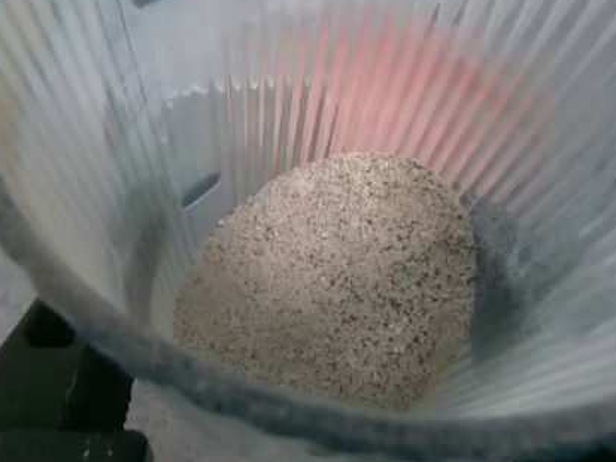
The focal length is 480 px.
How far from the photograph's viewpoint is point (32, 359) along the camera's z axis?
7.3 cm

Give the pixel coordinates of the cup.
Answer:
[90, 133]

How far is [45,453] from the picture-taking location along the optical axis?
0.192ft

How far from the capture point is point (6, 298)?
268 mm

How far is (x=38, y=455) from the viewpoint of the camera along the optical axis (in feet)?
0.191

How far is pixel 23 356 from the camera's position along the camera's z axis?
0.073 metres
